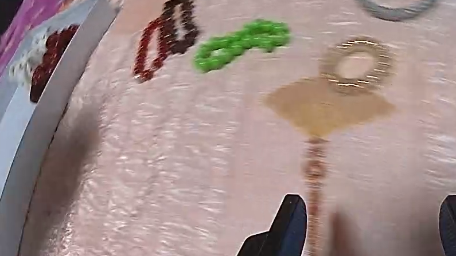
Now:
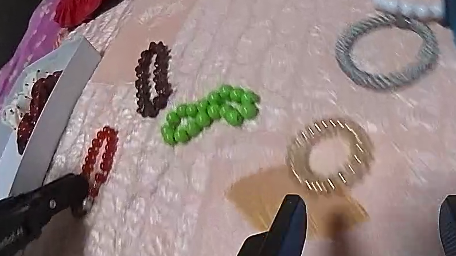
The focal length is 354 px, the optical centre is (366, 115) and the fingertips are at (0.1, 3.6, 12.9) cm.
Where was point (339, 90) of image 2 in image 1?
[361, 20]
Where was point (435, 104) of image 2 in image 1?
[440, 29]
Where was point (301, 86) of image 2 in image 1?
[327, 19]
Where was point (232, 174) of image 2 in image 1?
[267, 87]
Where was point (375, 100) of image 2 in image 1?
[391, 27]
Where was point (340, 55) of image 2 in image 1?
out of view
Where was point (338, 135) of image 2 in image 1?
[364, 50]
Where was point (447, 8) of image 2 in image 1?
out of view
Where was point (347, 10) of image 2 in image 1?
out of view
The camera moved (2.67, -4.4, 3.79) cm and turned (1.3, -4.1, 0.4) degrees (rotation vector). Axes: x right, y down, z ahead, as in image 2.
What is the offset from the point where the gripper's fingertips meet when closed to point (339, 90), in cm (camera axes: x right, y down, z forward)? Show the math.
In image 1: (361, 20)
Lens distortion: small
Without the rotation = (361, 20) rotated by (-1.3, 4.1, -0.4) degrees = (386, 28)
Parallax in y = 28 - 90 = -62 px
Pixels from centre = 28 - 115 = -87 px
Depth = (focal length × move down - pixels from centre × move ahead) / parallax = (354 × (-4.4) - (-87) × 3.79) / (-62) = (-1557.6 - (-329.73)) / (-62) = -1227.87 / (-62) = 19.8 cm
Right of the camera = (x - centre x) × depth / focal length = (339 - 366) × 19.8 / 354 = -1.5 cm
Down from the camera = (y - centre y) × depth / focal length = (90 - 115) × 19.8 / 354 = -1.4 cm
Offset = (right, down, depth) - fingertips = (-1.5, -1.4, 19.8) - (0.1, 3.6, 12.9) = (-1.6, -5.0, 6.9) cm
Between the fingers? no
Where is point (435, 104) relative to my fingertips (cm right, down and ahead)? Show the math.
In image 1: (440, 29)
Lens distortion: small
Without the rotation = (440, 29) rotated by (-1.3, 4.1, -0.4) degrees = (466, 35)
Parallax in y = 35 - 104 = -69 px
Pixels from centre = 35 - 115 = -80 px
Depth = (focal length × move down - pixels from centre × move ahead) / parallax = (354 × (-4.4) - (-80) × 3.79) / (-69) = (-1557.6 - (-303.2)) / (-69) = -1254.4 / (-69) = 18.2 cm
Right of the camera = (x - centre x) × depth / focal length = (435 - 366) × 18.2 / 354 = 3.5 cm
Down from the camera = (y - centre y) × depth / focal length = (104 - 115) × 18.2 / 354 = -0.6 cm
Offset = (right, down, depth) - fingertips = (3.5, -0.6, 18.2) - (0.1, 3.6, 12.9) = (3.4, -4.2, 5.3) cm
Between the fingers? no
